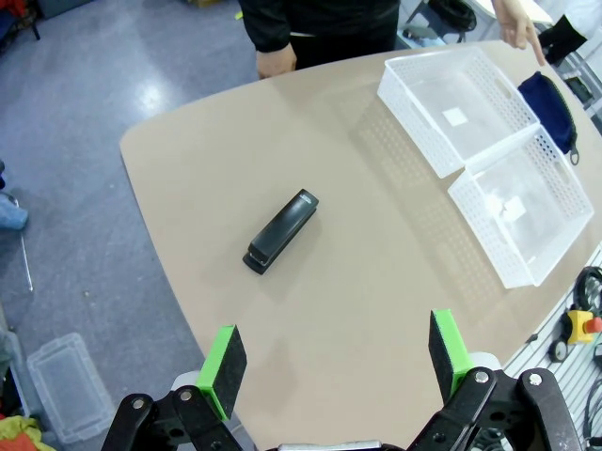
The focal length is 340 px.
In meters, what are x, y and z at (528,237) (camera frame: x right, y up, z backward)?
(0.414, -0.012, -0.529)

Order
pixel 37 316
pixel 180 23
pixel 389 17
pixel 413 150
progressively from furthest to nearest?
pixel 180 23 > pixel 37 316 > pixel 389 17 > pixel 413 150

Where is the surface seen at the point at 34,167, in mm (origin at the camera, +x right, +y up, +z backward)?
(-1347, 317, -1323)

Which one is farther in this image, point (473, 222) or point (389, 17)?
point (389, 17)

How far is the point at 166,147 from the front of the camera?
1.525 ft

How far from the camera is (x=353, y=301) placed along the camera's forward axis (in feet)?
1.433

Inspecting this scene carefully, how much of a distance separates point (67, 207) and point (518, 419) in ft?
5.475

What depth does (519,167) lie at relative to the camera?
58.5 cm

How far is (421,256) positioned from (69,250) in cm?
139.7

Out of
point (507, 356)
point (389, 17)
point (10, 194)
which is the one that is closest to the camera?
point (507, 356)

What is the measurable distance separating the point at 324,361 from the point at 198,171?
1.003ft

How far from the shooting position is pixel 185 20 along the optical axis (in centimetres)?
182.7

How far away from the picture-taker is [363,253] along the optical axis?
1.518ft

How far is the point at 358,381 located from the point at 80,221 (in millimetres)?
1388

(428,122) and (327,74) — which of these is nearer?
(428,122)

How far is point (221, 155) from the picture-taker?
0.475m

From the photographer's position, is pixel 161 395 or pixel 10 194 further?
pixel 10 194

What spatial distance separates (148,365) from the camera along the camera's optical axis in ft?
3.739

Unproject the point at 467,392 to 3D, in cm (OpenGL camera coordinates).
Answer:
(4.7, -4.5, -8.0)

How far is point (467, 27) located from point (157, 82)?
1.724 meters

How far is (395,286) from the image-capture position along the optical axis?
1.490 ft

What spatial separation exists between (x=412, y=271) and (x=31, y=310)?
1490mm

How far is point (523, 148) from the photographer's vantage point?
0.601m
